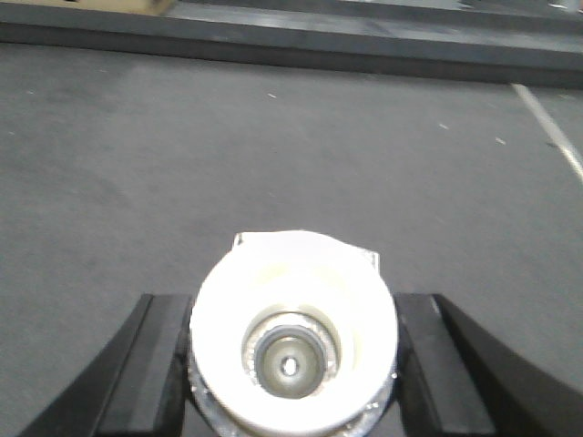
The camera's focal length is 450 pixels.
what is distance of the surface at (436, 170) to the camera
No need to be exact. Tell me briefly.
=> Around 71 cm.
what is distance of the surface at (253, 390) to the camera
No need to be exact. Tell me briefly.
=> Around 9 cm.
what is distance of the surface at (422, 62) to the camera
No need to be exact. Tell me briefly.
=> Around 94 cm.
